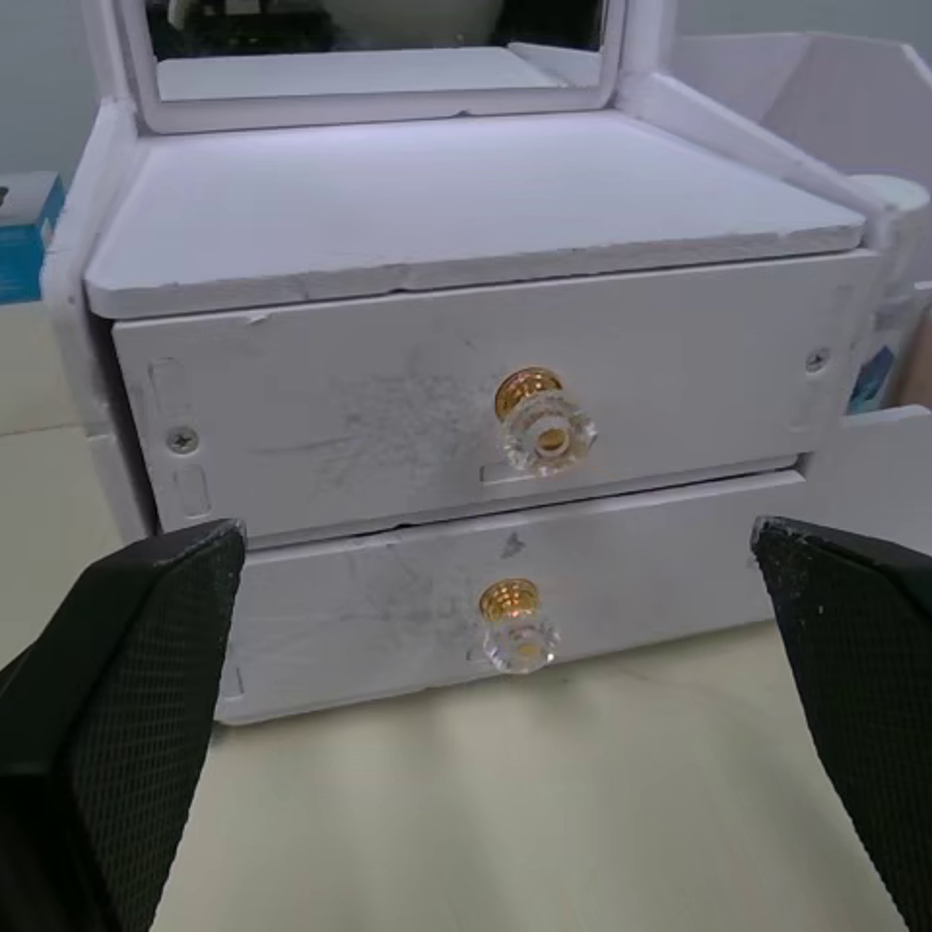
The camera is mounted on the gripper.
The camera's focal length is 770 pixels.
Query: When the drawer seen at column 313, row 418 is dragged toward the photo's centre, which side of it trails, left or right?
Result: Left.
Query: A puck slides from the drawer seen at column 313, row 418 horizontally toward the left border of the image. Will it go over the image's central vertical line?
Result: No.
